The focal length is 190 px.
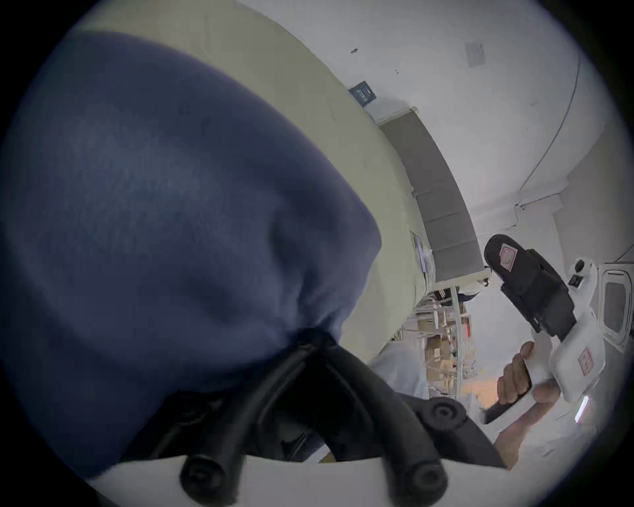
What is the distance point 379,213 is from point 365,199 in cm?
7.1

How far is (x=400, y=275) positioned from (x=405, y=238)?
0.184m

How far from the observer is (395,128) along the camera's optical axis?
40.12 inches

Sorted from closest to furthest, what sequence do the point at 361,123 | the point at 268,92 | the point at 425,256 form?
the point at 268,92
the point at 361,123
the point at 425,256

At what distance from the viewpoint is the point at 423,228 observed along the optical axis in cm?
87.9

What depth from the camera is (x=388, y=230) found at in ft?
1.232

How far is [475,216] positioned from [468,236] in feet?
11.392

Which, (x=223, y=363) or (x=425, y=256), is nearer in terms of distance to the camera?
(x=223, y=363)

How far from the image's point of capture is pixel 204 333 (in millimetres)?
71

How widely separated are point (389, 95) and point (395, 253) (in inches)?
48.05

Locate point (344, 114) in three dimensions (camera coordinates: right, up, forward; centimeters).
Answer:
(6.7, 34.6, 37.5)

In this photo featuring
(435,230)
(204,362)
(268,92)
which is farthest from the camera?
(435,230)

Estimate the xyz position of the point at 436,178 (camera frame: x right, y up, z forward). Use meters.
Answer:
(0.679, 0.436, 0.873)

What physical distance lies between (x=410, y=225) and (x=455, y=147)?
5.405ft

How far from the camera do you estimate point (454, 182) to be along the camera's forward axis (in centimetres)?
81.9

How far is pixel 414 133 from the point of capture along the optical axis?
3.098ft

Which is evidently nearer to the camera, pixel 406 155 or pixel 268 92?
pixel 268 92

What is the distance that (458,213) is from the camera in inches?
31.63

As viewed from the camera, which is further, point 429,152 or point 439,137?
point 439,137

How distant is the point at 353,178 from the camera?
11.07 inches

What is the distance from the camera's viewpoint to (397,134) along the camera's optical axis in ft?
3.310

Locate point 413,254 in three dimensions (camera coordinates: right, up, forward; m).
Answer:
(0.337, 0.000, 0.600)

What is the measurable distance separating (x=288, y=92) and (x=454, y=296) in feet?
3.752
